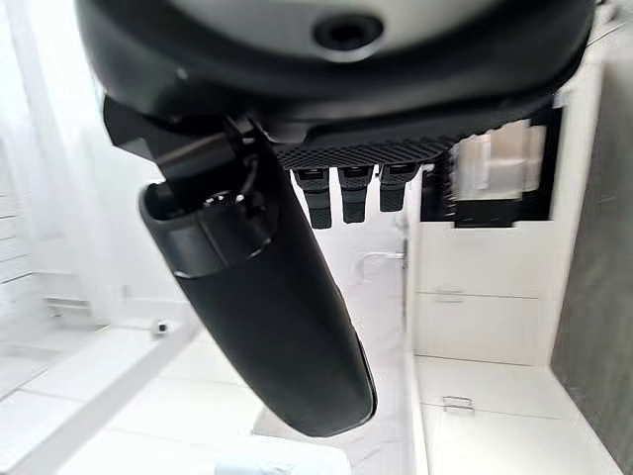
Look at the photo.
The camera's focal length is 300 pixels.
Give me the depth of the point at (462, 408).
around 54.0 in
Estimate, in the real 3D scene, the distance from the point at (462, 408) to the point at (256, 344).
around 64.6 in
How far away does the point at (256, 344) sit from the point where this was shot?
around 2.7 in
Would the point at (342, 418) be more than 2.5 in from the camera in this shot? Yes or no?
yes
